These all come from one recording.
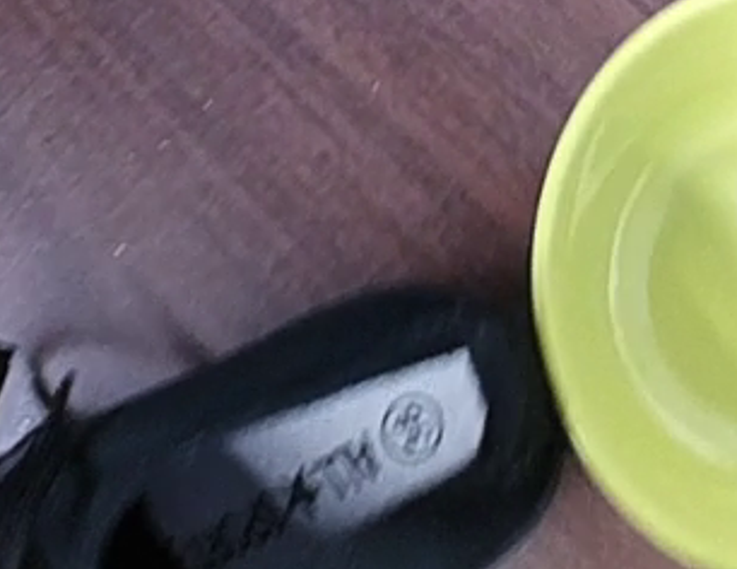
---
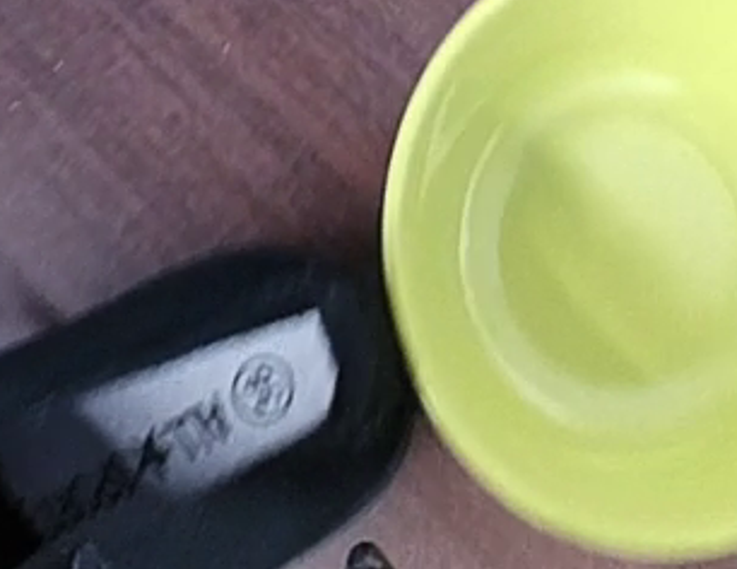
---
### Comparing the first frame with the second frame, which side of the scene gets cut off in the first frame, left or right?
Right

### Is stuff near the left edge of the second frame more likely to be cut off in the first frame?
No

